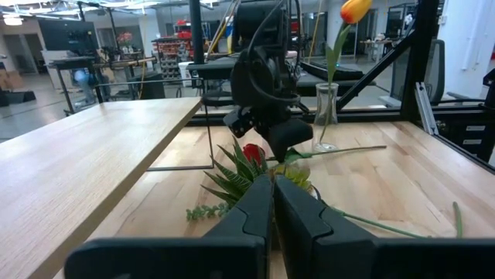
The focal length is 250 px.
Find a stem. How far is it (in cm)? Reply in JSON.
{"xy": [456, 205], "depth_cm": 37.9}
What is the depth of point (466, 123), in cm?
71.4
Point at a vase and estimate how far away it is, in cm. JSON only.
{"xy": [329, 92], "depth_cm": 53.3}
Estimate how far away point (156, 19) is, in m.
3.78
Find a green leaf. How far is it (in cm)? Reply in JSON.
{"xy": [229, 187], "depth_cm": 30.2}
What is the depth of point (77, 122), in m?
0.37
